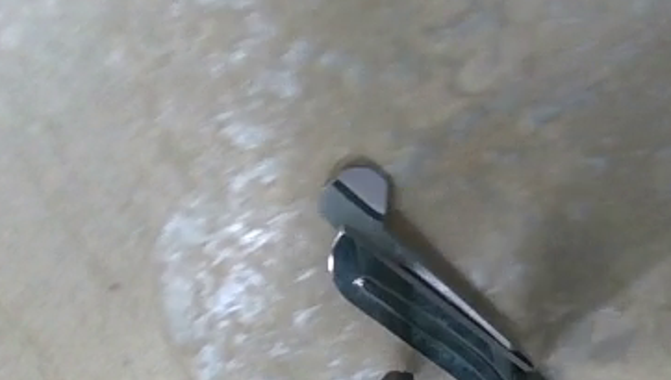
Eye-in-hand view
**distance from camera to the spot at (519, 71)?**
4.5 inches.

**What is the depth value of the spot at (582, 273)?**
5.3 inches.

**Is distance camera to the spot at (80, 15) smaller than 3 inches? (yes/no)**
No.

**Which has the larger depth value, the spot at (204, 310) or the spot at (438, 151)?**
The spot at (204, 310).

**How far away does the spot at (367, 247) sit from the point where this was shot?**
5.2 inches.

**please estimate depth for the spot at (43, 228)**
5.4 inches.

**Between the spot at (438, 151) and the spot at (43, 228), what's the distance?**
2.5 inches.

